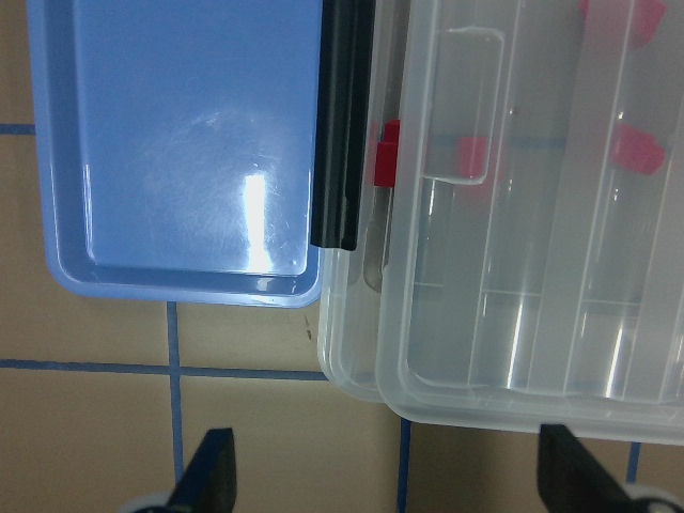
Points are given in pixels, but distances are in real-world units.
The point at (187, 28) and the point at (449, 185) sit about 27 centimeters from each other.
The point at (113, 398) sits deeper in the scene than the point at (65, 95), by 8 centimeters.
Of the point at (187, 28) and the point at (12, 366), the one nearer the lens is the point at (187, 28).
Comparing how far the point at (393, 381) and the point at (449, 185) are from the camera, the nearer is the point at (393, 381).
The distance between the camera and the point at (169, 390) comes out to 51 centimeters.
